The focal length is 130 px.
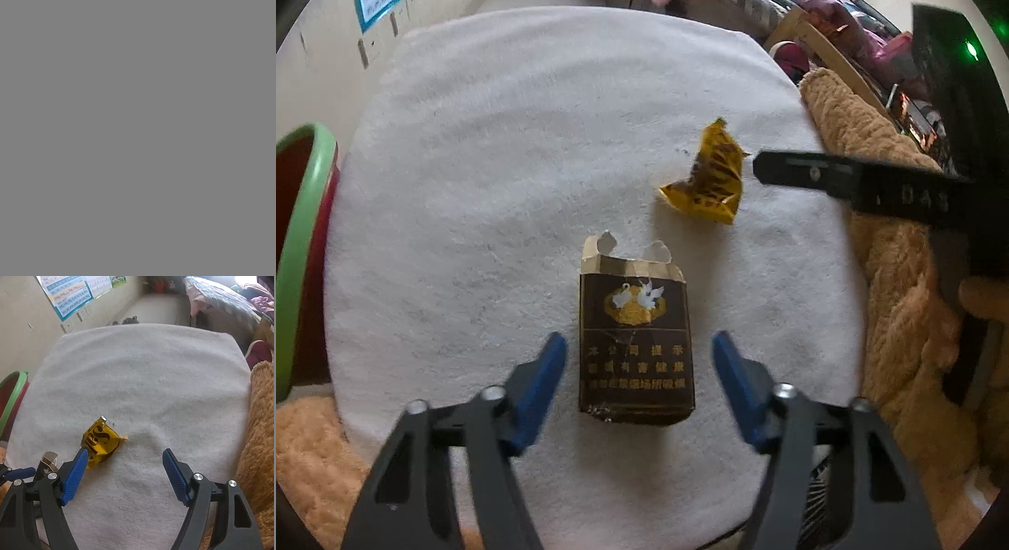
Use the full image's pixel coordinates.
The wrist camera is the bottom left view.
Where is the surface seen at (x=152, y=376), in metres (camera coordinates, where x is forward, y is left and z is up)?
(0.209, -0.025, 0.059)

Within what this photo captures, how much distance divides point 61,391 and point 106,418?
121 millimetres

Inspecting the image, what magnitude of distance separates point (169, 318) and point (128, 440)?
1.398 meters

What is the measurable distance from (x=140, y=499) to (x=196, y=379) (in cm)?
20.0

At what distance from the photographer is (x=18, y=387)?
219 mm

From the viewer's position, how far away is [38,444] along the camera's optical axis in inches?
7.21

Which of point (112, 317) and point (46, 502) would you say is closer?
point (46, 502)

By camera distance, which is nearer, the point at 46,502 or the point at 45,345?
the point at 46,502

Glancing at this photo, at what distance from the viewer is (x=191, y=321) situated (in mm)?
665

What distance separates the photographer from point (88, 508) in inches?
5.35

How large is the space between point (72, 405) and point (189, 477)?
20.5 centimetres

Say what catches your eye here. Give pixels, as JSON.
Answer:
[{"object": "tan plush blanket", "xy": [268, 434]}, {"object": "green-rimmed red bin", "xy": [3, 407]}]

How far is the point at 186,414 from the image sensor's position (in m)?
0.177

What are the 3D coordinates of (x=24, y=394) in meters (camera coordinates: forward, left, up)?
(0.240, 0.290, 0.053)

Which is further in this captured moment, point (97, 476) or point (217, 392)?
point (217, 392)

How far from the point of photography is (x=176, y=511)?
4.93 inches

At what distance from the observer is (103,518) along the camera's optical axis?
0.422 ft

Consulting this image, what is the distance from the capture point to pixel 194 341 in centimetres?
23.8
